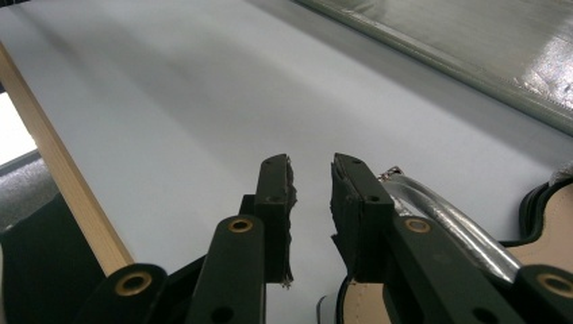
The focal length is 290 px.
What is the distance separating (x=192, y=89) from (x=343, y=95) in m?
0.128

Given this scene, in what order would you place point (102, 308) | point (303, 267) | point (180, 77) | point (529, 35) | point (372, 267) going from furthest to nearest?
point (529, 35), point (180, 77), point (303, 267), point (372, 267), point (102, 308)

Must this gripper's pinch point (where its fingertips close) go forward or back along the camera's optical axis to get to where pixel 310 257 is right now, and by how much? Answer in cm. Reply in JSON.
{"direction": "forward", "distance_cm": 5.2}

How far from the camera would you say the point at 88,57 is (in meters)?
0.275

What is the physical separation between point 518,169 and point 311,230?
153 millimetres

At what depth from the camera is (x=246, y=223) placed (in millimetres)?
72

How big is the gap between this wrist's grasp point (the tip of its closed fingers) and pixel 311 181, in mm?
83

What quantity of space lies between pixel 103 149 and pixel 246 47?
15.7cm

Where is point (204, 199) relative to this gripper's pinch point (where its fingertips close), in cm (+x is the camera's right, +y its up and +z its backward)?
(-6.0, -1.7, -7.4)

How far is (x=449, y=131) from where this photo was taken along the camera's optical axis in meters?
0.223

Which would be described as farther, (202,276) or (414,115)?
(414,115)

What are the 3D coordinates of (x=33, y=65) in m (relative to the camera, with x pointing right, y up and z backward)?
(-0.231, 0.088, -0.267)

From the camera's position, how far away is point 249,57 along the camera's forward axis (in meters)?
0.277

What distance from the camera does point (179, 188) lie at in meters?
0.190

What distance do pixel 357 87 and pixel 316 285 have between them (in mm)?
168

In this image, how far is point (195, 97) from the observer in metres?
0.242

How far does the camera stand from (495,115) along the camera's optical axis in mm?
234

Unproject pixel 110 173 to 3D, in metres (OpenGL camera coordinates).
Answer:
(-0.119, -0.008, -0.197)

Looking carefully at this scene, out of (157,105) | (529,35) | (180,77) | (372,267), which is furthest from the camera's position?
(529,35)

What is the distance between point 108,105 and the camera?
0.236 meters

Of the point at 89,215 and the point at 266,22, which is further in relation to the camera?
the point at 266,22

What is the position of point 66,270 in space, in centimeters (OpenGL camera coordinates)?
(-17.6, -8.8, -23.4)

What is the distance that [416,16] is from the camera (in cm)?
32.2

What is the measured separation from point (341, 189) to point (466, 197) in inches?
5.53

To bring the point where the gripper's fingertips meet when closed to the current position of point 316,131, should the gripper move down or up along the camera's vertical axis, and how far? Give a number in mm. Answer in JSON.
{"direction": "up", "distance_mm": 29}

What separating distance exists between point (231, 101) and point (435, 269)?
210 millimetres

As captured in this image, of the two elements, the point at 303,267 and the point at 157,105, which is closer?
the point at 303,267
